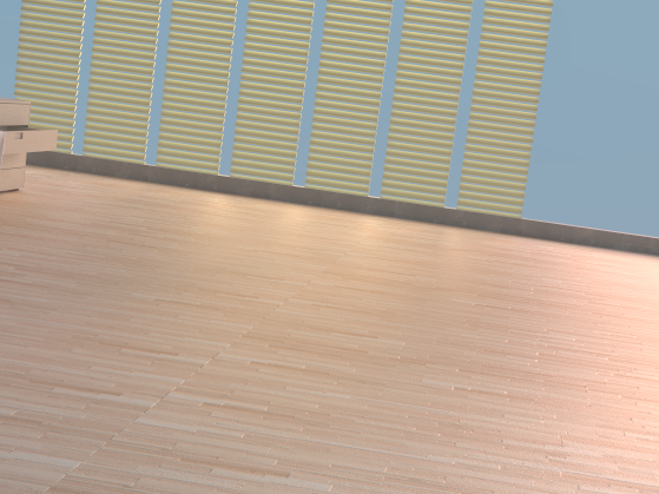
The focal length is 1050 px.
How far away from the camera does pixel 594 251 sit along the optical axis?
800cm

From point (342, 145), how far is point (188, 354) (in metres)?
5.15

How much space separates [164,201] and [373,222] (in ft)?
5.18

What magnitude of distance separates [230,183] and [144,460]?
6277 mm

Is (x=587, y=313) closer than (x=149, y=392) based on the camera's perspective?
No

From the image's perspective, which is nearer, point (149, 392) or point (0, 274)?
point (149, 392)

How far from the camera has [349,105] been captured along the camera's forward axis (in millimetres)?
8615

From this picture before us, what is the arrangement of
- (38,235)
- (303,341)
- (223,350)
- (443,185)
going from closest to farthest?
(223,350)
(303,341)
(38,235)
(443,185)

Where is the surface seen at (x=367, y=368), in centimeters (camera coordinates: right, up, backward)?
(14, -44, -376)

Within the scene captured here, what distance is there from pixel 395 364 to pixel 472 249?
11.5 ft

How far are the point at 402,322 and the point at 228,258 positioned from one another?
141 cm

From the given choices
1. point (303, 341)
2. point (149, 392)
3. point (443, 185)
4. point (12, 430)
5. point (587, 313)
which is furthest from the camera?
point (443, 185)

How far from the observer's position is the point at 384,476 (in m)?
2.71

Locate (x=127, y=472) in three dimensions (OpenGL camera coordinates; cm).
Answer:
(-48, -54, -257)

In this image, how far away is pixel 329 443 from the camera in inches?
115

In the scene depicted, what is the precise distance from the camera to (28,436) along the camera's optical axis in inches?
108

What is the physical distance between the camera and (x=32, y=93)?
9084mm

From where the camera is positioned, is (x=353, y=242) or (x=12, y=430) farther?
(x=353, y=242)

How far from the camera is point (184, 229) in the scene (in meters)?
6.55

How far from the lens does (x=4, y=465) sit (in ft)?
8.31

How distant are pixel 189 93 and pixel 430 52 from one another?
80.3 inches

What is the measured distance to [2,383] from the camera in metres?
3.14

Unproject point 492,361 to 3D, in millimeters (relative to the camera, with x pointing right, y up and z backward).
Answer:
(640, -451, -4082)
